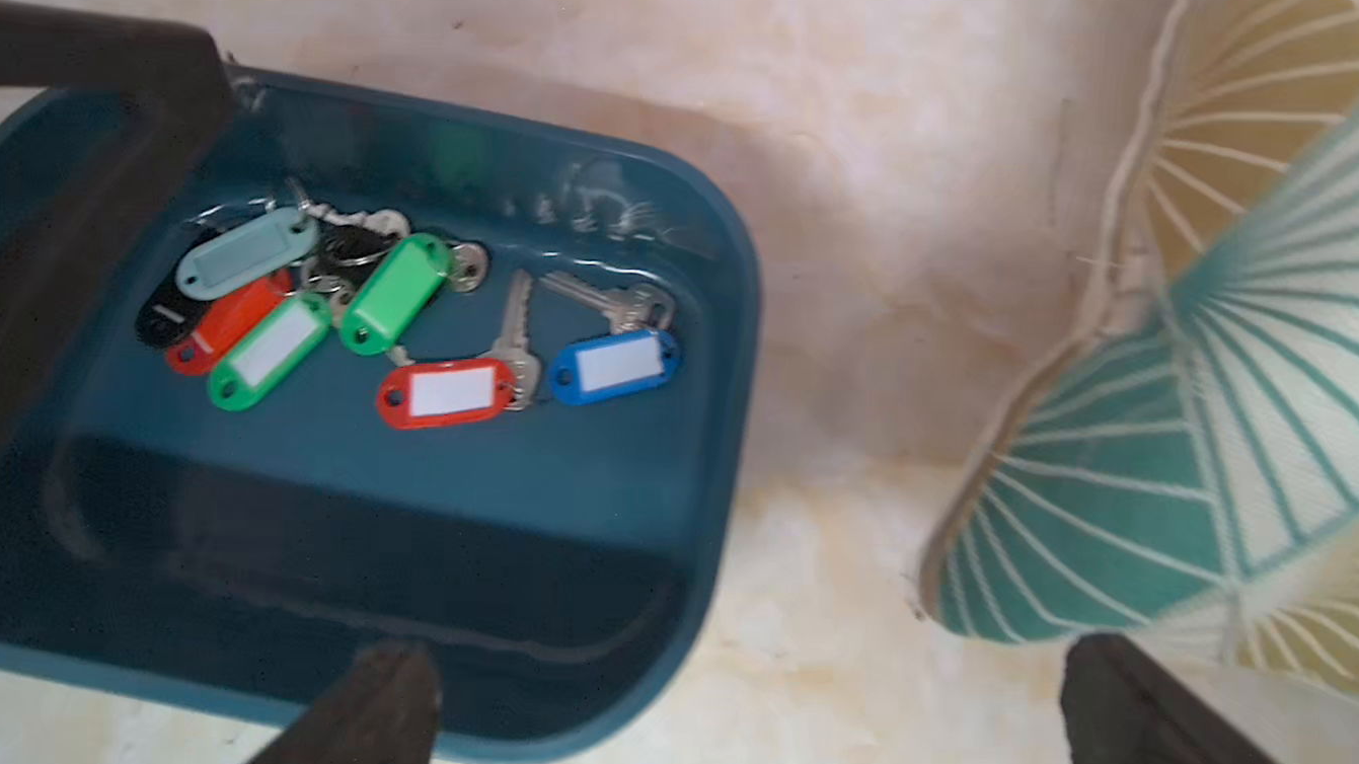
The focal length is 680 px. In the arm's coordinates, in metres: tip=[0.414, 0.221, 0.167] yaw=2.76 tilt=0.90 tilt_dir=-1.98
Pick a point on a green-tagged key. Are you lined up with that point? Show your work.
Green-tagged key: pixel (407, 277)
Spot straight below the gripper: (726, 668)
Gap right in the image ≈ -0.124 m
Gap up in the image ≈ 0.124 m
Image right, in the arm's axes = (cos(yaw), sin(yaw)) = (cos(2.76), sin(2.76)) = (-0.928, 0.372)
Image up, in the arm's axes = (-sin(yaw), cos(yaw)) = (-0.372, -0.928)
Move = gap right × image right + gap up × image up = -0.124 × (-0.928, 0.372) + 0.124 × (-0.372, -0.928) = (0.069, -0.161) m
Target = tip + move = (0.414, 0.221) + (0.069, -0.161) = (0.483, 0.060) m
Distance to move = √(0.069² + (-0.161)²) = 0.175 m
Lined up (within 0.02 m)? 0.175 ≥ 0.02, so no
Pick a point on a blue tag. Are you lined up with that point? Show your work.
Blue tag: pixel (617, 365)
Spot straight below the gripper: (726, 668)
Gap right in the image ≈ -0.043 m
Gap up in the image ≈ 0.096 m
Image right, in the arm's axes = (cos(yaw), sin(yaw)) = (cos(2.76), sin(2.76)) = (-0.928, 0.372)
Image up, in the arm's axes = (-sin(yaw), cos(yaw)) = (-0.372, -0.928)
Move = gap right × image right + gap up × image up = -0.043 × (-0.928, 0.372) + 0.096 × (-0.372, -0.928) = (0.004, -0.105) m
Target = tip + move = (0.414, 0.221) + (0.004, -0.105) = (0.418, 0.116) m
Distance to move = √(0.004² + (-0.105)²) = 0.105 m
Lined up (within 0.02 m)? 0.105 ≥ 0.02, so no
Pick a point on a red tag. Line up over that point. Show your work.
Red tag: pixel (462, 390)
Spot straight below the gripper: (726, 668)
Gap right in the image ≈ -0.100 m
Gap up in the image ≈ 0.085 m
Image right, in the arm's axes = (cos(yaw), sin(yaw)) = (cos(2.76), sin(2.76)) = (-0.928, 0.372)
Image up, in the arm's axes = (-sin(yaw), cos(yaw)) = (-0.372, -0.928)
Move = gap right × image right + gap up × image up = -0.100 × (-0.928, 0.372) + 0.085 × (-0.372, -0.928) = (0.061, -0.116) m
Target = tip + move = (0.414, 0.221) + (0.061, -0.116) = (0.475, 0.105) m
Distance to move = √(0.061² + (-0.116)²) = 0.131 m
Lined up already (within 0.02 m)? 0.131 ≥ 0.02, so no
